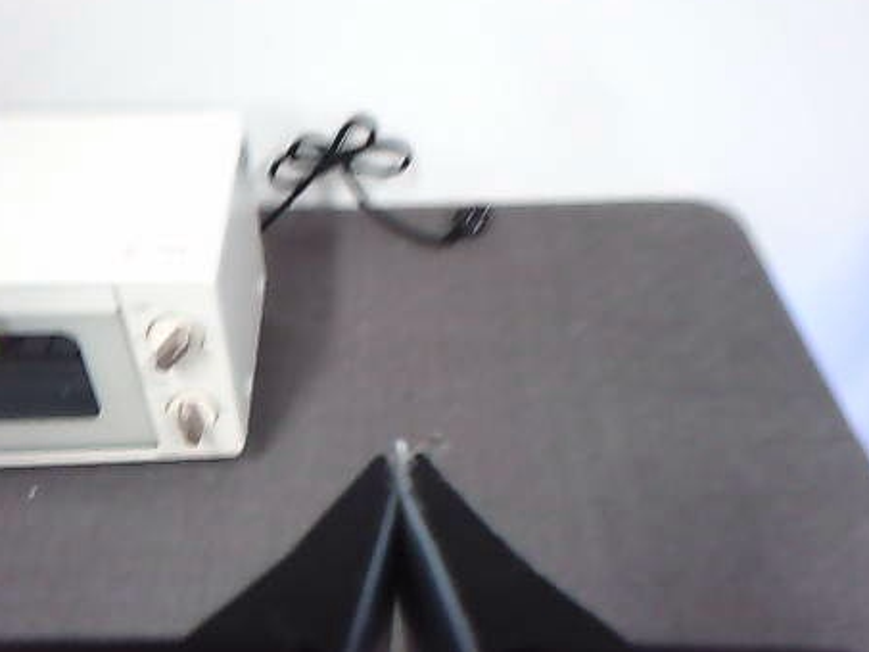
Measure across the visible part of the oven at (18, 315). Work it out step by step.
Real size ≈ 27.1 cm
Edges: (17, 115), (20, 464)
Apparent size = √((20 − 17)² + (464 − 115)²) = 349 px
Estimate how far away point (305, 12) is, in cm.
81.0
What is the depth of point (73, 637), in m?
0.58
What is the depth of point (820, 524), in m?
0.66
